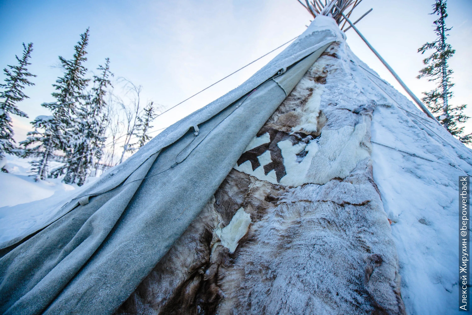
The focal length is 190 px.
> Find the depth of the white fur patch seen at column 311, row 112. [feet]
6.2 feet
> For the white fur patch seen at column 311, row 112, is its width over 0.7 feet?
no
